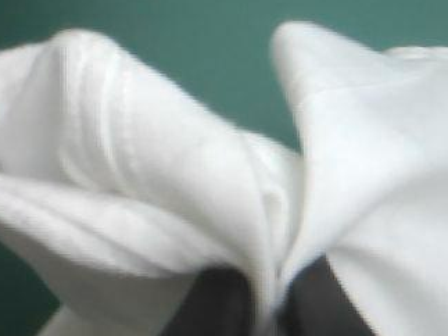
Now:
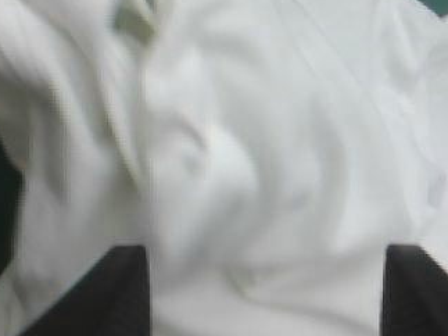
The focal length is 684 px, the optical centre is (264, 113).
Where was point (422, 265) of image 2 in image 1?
on the gripper
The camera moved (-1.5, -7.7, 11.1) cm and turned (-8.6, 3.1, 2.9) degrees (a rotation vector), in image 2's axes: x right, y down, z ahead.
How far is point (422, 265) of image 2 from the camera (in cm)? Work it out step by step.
In image 1: it moves with the camera, so can't triangulate
Estimated depth ≈ 10.6 cm
